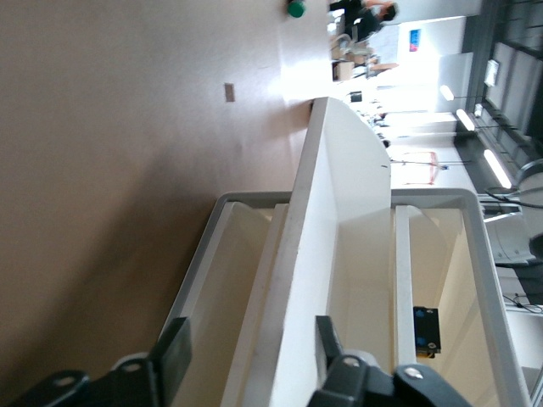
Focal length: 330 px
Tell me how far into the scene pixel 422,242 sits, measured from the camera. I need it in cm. 36.6
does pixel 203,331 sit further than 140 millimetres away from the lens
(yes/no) yes
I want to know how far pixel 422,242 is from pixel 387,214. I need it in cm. 6.1
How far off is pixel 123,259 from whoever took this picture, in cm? 26.0
